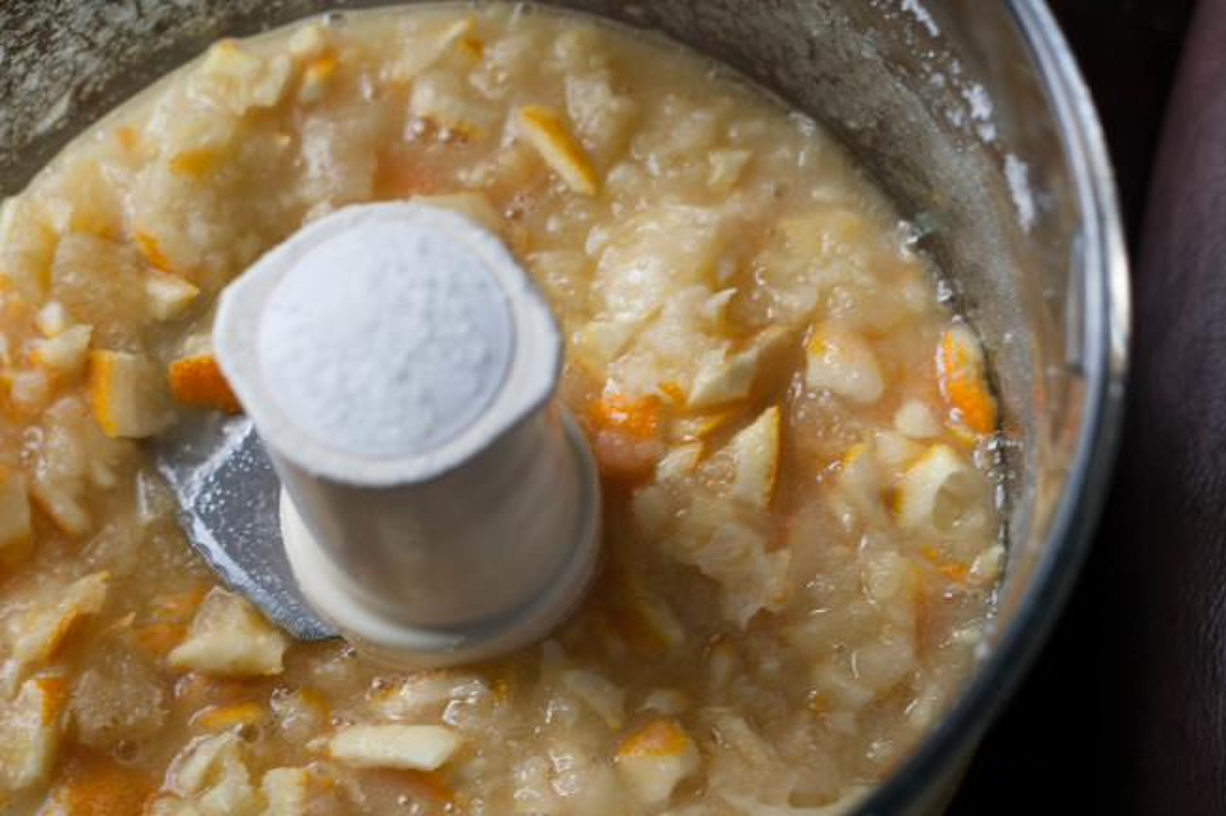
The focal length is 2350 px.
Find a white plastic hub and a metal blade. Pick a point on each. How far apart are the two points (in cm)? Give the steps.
White plastic hub: pixel (414, 431), depth ≈ 26.5 cm
Metal blade: pixel (237, 514), depth ≈ 32.0 cm
Offset in the image plane ≈ 3.1 cm
Depth offset = 32.0 - 26.5 = 5.5 cm
Total distance = sqrt(offset in the image plane^2 + depth offset^2) = sqrt(3.1^2 + 5.5^2) = 6.3 cm
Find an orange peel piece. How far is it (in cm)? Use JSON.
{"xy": [966, 378], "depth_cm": 33.3}
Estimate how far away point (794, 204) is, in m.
0.34
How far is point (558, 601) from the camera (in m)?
0.31
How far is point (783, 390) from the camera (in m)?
0.32
